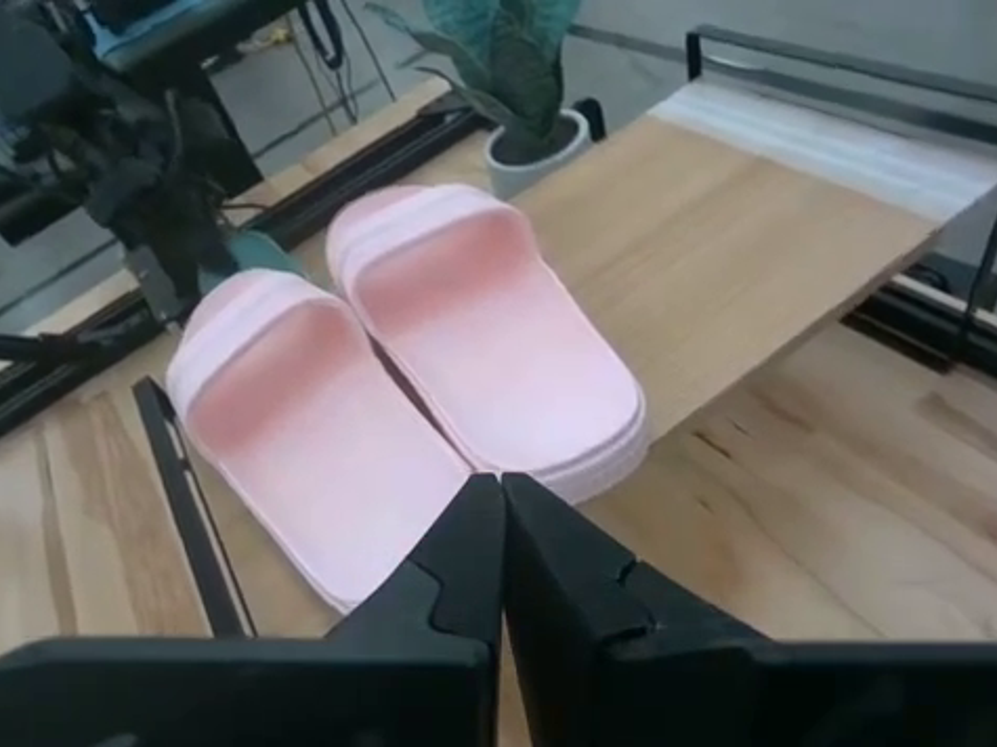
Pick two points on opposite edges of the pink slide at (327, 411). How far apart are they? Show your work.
True size ≈ 8.4 cm
Opposite edges: (236, 488), (381, 367)
Apparent size = √((381 − 236)² + (488 − 367)²) = 189 px
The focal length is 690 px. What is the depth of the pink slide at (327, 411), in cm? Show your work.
Distance from the camera = focal length × true size ÷ apparent size = 690 × 8.4 ÷ 189 = 30.7 cm
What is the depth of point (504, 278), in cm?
32.9
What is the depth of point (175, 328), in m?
0.716
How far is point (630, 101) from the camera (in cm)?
228.6
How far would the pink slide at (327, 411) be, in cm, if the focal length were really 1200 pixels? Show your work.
Distance from the camera = focal length × true size ÷ apparent size = 1200 × 8.4 ÷ 189 = 53.3 cm
